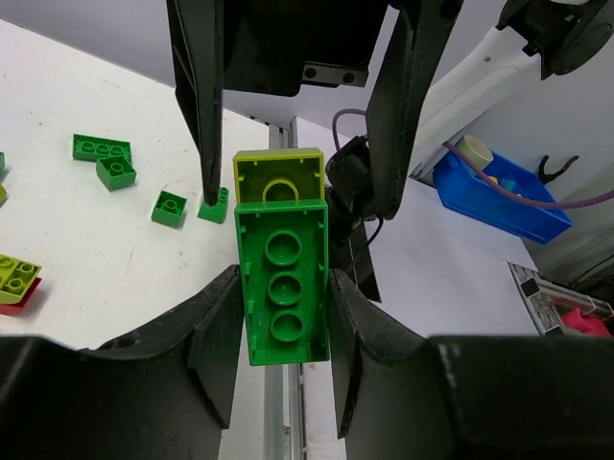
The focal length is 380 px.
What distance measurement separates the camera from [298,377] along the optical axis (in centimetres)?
40.6

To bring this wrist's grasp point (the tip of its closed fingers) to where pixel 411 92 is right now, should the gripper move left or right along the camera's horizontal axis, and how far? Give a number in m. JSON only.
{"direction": "right", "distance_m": 0.047}

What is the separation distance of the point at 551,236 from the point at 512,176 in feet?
0.578

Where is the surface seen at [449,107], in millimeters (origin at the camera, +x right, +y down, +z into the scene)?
(169, -142, 422)

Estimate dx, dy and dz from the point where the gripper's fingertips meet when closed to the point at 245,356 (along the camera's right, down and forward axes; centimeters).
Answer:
(-5.1, 11.0, 24.1)

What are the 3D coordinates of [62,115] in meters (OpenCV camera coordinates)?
(-0.302, -0.150, 0.474)

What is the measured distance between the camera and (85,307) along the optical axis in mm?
345

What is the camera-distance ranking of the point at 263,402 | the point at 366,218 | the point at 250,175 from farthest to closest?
the point at 366,218 → the point at 263,402 → the point at 250,175

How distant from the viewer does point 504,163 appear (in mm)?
937

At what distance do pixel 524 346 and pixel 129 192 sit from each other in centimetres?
47.6

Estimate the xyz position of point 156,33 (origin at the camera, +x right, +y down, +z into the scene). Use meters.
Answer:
(-0.233, -0.327, 0.608)

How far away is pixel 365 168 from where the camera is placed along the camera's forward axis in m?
0.461

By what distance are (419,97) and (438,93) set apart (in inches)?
12.72

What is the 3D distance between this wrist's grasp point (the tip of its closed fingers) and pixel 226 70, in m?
0.105

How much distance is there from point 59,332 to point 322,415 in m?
0.262

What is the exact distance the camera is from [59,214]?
15.35 inches

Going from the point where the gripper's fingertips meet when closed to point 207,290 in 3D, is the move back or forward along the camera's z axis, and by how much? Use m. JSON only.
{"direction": "back", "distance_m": 0.036}

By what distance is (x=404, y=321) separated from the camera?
53.8 cm

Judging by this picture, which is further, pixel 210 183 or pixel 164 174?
pixel 164 174

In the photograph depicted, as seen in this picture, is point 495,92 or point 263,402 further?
point 495,92

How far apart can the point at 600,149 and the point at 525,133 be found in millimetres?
229

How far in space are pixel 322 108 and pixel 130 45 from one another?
1.161 ft

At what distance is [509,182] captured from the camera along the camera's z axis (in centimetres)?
94.2

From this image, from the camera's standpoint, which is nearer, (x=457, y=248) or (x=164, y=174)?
(x=164, y=174)

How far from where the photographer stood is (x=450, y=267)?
68.4cm

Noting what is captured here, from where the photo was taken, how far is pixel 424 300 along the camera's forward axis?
23.19 inches

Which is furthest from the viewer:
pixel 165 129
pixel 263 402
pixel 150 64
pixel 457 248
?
pixel 457 248
